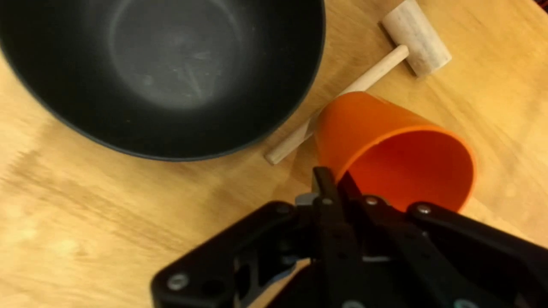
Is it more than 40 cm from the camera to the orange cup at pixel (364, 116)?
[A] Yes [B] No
[B] No
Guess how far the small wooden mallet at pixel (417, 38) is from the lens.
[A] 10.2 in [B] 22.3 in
[A] 10.2 in
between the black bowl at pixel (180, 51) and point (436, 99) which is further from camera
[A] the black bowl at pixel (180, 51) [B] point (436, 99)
[B] point (436, 99)
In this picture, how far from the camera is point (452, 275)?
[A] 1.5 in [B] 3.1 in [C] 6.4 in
[B] 3.1 in
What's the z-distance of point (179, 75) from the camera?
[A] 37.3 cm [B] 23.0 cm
[B] 23.0 cm
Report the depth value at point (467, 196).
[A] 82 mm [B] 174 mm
[B] 174 mm
